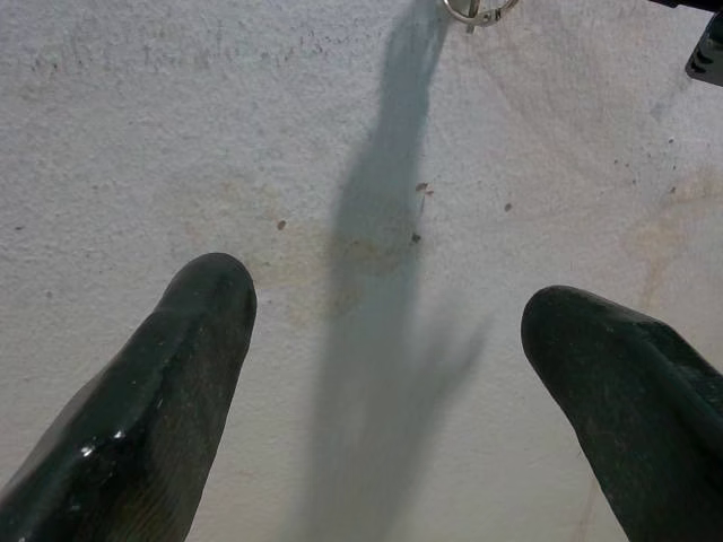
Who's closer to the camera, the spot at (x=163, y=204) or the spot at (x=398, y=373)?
the spot at (x=163, y=204)
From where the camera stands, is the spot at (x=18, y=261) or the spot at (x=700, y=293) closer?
the spot at (x=18, y=261)
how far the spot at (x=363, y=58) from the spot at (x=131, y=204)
~10.3cm
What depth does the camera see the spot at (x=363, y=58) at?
~17.3cm
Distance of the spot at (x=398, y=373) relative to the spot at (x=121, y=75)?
~19.0cm
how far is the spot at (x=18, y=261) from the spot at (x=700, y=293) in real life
~36.9cm
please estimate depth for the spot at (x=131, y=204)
~17.0cm
